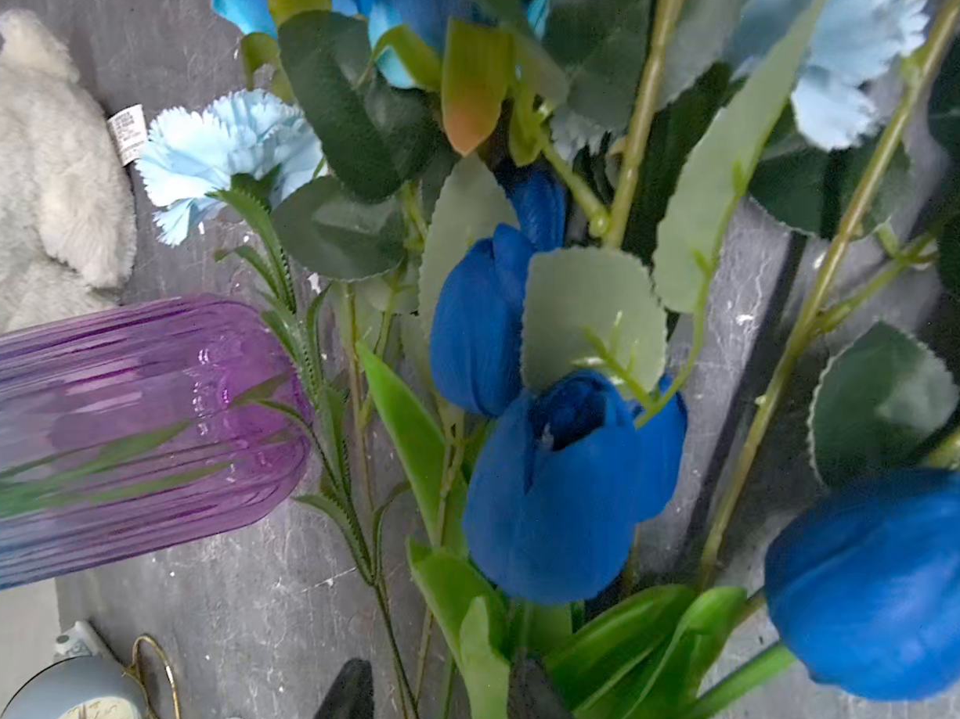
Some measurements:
To point the jaws dead-on at the pale blue carnation near [249, 133], how much should they move horizontally and vertically in the gripper frame? Answer in a sentence.

You'd go 6.6 cm left and 8.2 cm up.

How much left-right adjustment before the fingers are lined up with the dark-blue flower near [902, 573]? Tell me briefly.

8.2 cm right, roughly.

From the wrist camera's point of view, how high or low is the dark-blue flower near [902, 573] relative to the gripper's aim? Tell me briefly.

2.0 cm up in the tool frame.

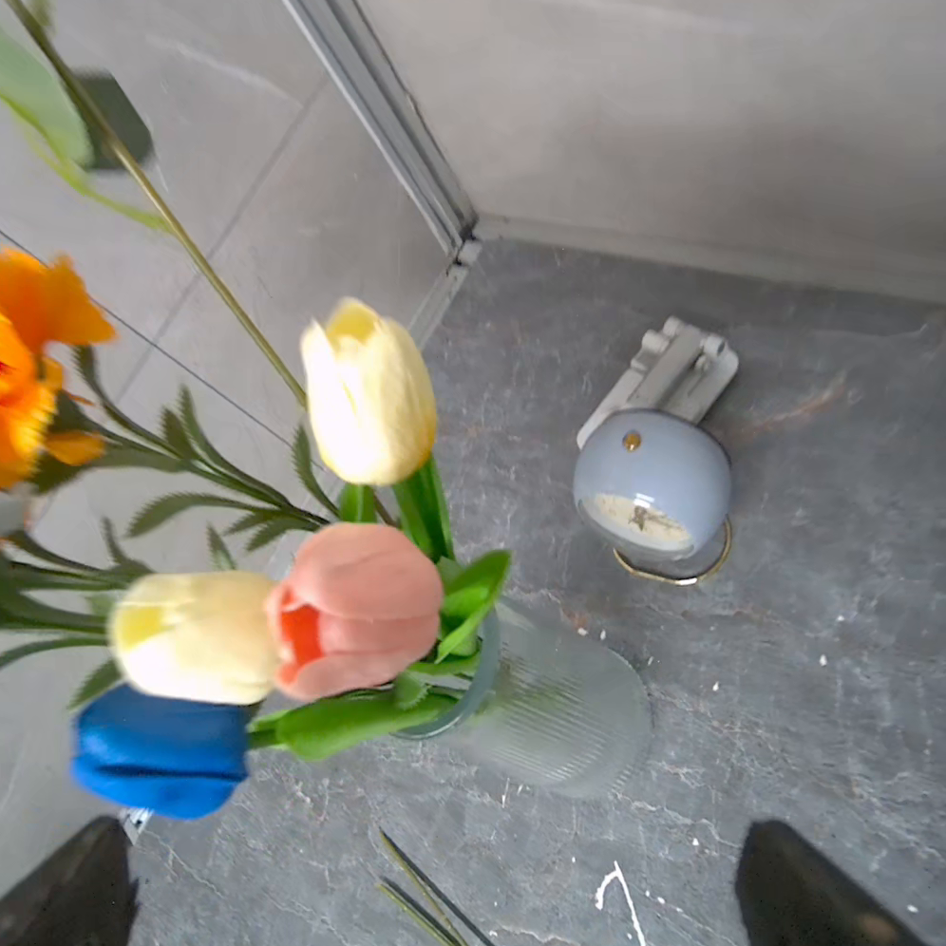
To point the jaws dead-on at the pink tulip near [356, 602], how much should they move horizontally and vertically in the gripper frame? Answer in a sentence.

You'd go 2.0 cm left and 0.9 cm up.

How much left-right adjustment before the fingers are lined up with the blue tulip near [160, 752]? Tell me briefly.

7.1 cm left, roughly.

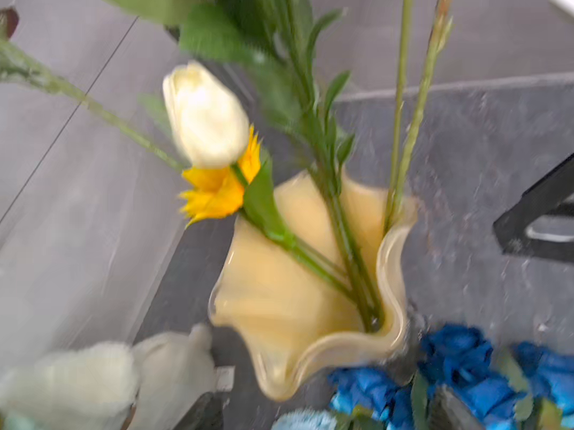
To point the jaws dead-on at the pale blue carnation near [301, 427], how much should they move horizontally and vertically in the gripper frame? Answer in a sentence.

You'd go 2.2 cm left and 24.8 cm down.

How much left-right adjustment before the fingers are lined up with the dark-blue flower near [562, 382]? Tell me briefly.

19.2 cm right, roughly.

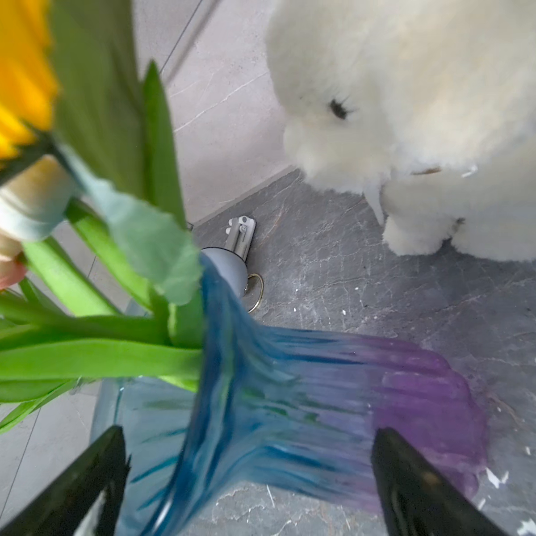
To point the jaws dead-on at the plush toy near [516, 118], how much should they move horizontally and vertically in the gripper frame? Answer in a sentence.

You'd go 8.4 cm right and 8.5 cm up.

